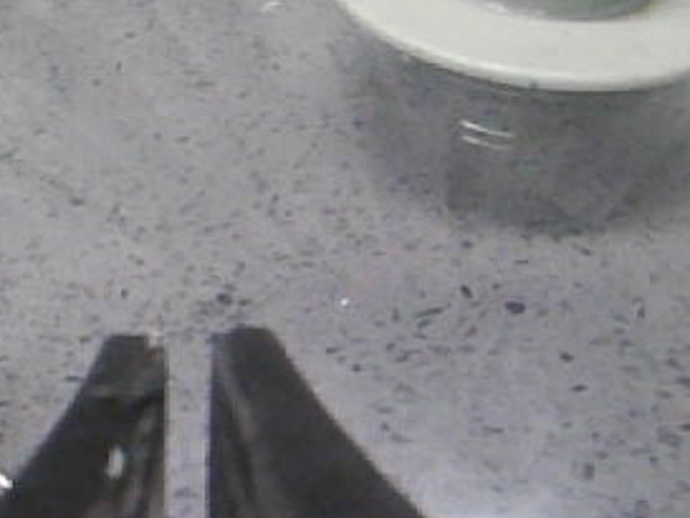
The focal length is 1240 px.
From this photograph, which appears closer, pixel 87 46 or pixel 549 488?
pixel 549 488

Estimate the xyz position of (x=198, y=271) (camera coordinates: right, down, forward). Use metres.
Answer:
(-0.024, 0.002, 0.202)

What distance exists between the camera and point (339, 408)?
183 millimetres

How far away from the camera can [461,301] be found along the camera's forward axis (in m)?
0.203

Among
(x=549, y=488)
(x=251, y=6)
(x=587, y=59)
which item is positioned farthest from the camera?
(x=251, y=6)

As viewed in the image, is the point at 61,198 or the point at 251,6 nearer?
the point at 61,198

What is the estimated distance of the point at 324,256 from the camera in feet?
0.682

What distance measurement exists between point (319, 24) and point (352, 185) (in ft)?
0.189

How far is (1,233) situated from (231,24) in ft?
0.272

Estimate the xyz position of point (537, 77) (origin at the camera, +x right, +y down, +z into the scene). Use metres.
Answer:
(0.030, -0.028, 0.196)

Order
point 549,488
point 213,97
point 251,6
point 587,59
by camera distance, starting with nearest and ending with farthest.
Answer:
1. point 549,488
2. point 587,59
3. point 213,97
4. point 251,6

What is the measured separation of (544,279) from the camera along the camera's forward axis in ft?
0.686

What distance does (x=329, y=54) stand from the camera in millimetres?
258

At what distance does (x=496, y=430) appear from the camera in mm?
183

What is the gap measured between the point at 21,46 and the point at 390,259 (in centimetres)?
9.5

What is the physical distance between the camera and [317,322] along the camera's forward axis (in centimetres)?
19.6

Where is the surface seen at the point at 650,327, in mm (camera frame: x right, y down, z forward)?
(47, 10, 203)

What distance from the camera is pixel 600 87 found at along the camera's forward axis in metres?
0.197

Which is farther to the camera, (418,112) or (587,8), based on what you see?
(418,112)

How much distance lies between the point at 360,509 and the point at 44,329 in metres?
0.115

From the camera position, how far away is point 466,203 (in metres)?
0.223

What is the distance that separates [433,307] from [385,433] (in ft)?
0.092

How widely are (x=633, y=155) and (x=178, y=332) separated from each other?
97 mm
